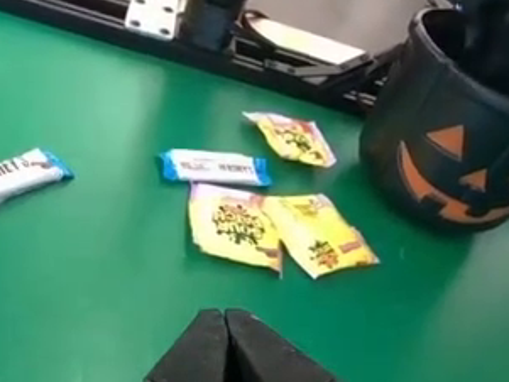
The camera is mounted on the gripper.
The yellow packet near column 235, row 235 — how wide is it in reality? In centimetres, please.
6.8 cm
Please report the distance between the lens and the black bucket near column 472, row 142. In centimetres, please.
Somewhere near 39.4 cm.
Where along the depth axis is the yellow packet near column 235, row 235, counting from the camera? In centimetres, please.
Estimated at 39.3 cm.
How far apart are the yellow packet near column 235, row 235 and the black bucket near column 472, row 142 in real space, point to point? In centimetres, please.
approx 18.4 cm
